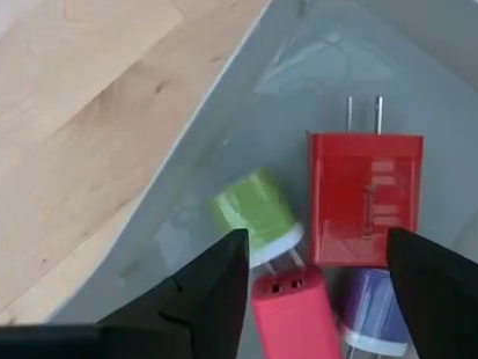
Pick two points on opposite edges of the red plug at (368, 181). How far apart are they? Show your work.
Real size ≈ 4.4 cm
Endpoints: (311, 181), (419, 181)
Apparent size = 419 - 311 = 108 px
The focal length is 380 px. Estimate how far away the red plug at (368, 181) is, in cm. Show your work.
Depth = focal length · real size / apparent size = 380 · 4.4 / 108 = 15.5 cm
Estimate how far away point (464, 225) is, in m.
0.184
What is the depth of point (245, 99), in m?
0.174
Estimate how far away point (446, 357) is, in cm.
7.5
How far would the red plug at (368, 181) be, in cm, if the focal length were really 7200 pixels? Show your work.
Depth = focal length · real size / apparent size = 7200 · 4.4 / 108 = 293.3 cm
